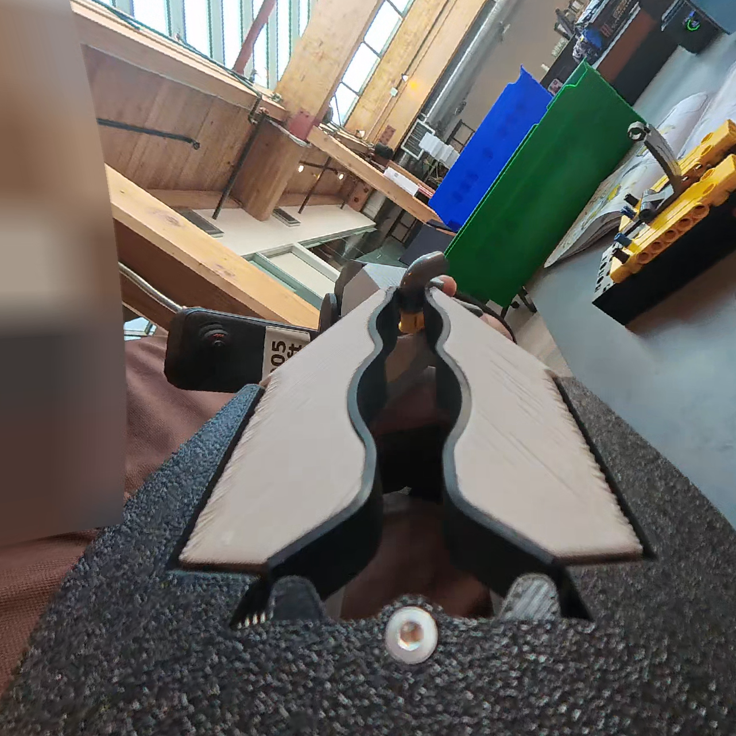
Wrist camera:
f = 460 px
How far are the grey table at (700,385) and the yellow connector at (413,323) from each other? 12.2 centimeters
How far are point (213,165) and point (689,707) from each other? 565.8 centimeters
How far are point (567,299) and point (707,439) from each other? 24.6 centimeters
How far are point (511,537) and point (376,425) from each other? 21.8 centimeters
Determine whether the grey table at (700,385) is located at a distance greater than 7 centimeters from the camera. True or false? true
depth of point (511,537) 6.6 centimeters
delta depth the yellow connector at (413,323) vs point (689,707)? 10.5 centimeters
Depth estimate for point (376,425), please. 28.4 centimeters
